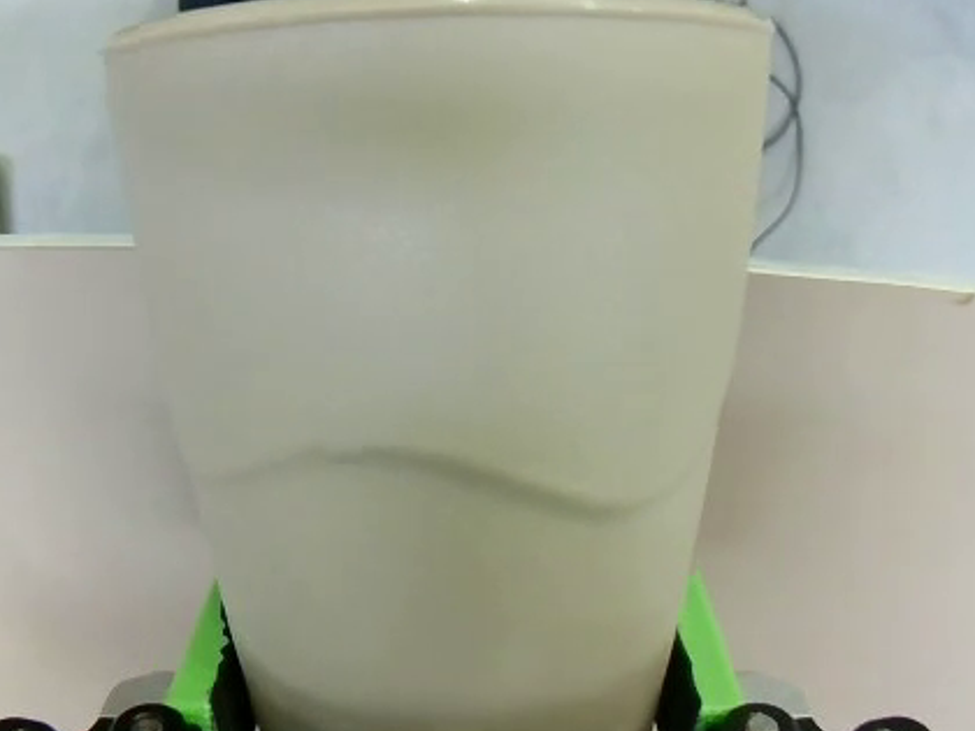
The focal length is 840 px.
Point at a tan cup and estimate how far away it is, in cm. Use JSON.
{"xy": [444, 223], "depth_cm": 6.8}
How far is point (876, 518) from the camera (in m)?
0.171
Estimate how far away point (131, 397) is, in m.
0.177
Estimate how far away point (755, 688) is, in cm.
10.6
